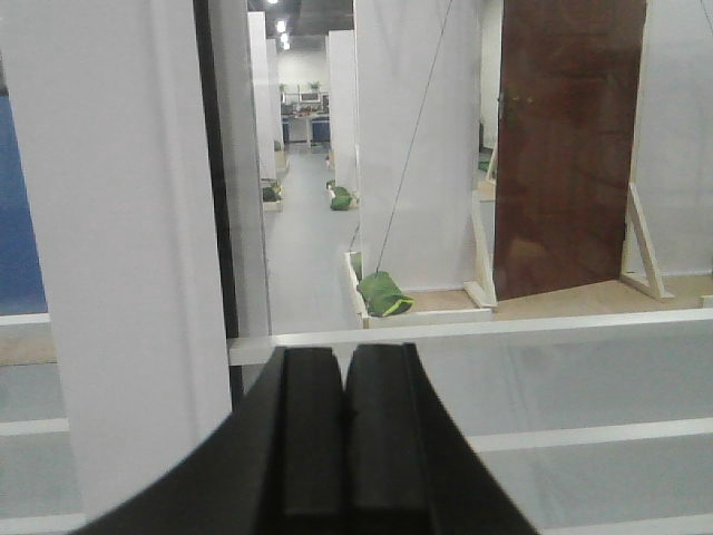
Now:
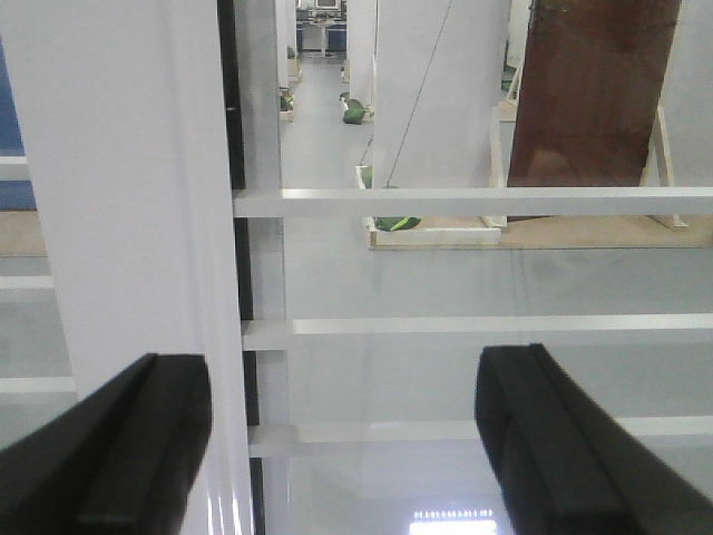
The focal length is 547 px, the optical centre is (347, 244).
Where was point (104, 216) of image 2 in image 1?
[118, 363]
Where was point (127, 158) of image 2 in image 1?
[139, 312]
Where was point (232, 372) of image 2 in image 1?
hidden
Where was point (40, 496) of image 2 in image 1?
on the gripper
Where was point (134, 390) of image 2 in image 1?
on the gripper
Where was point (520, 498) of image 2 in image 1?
on the gripper
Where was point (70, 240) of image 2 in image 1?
[88, 385]
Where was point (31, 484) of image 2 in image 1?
on the gripper
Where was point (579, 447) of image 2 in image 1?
on the gripper
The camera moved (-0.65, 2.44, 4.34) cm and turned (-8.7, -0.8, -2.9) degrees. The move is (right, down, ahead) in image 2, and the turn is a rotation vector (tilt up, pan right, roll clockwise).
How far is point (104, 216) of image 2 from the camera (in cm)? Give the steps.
Same point in image 1: (118, 363)
Lens distortion: small
Corrected for the turn = (118, 363) rotated by (8.7, 0.8, 2.9) degrees = (128, 267)
Parallax in y = 267 - 216 = 51 px
Pixels from centre = 267 - 244 = 23 px
Depth = (focal length * move down - pixels from centre * move ahead) / parallax = (547 * 2.44 - 23 * 4.34) / 51 = (1334.68 - 99.82) / 51 = 1234.86 / 51 = 24.2 cm
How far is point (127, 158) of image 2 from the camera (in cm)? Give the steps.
Same point in image 1: (139, 312)
Lens distortion: small
Corrected for the turn = (139, 312) rotated by (8.7, 0.8, 2.9) degrees = (148, 218)
Parallax in y = 218 - 158 = 60 px
Pixels from centre = 218 - 244 = -26 px
Depth = (focal length * move down - pixels from centre * move ahead) / parallax = (547 * 2.44 - (-26) * 4.34) / 60 = (1334.68 - (-112.84)) / 60 = 1447.52 / 60 = 24.1 cm
